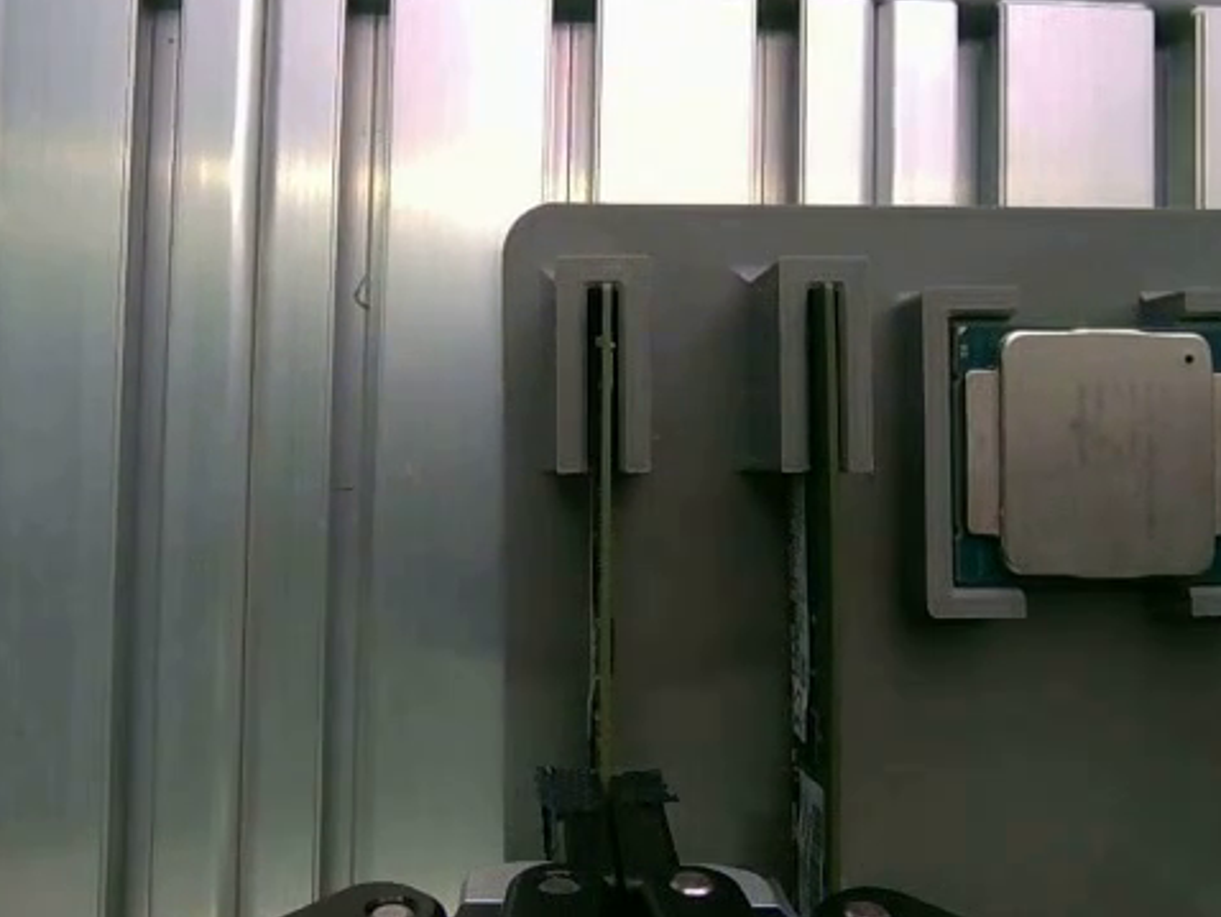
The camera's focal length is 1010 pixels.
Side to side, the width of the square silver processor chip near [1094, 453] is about 3.8 cm.
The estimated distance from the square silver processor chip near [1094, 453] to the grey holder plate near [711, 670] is 7.6 cm.
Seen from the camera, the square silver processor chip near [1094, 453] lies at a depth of 17.2 cm.
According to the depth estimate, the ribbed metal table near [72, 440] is 18.8 cm from the camera.
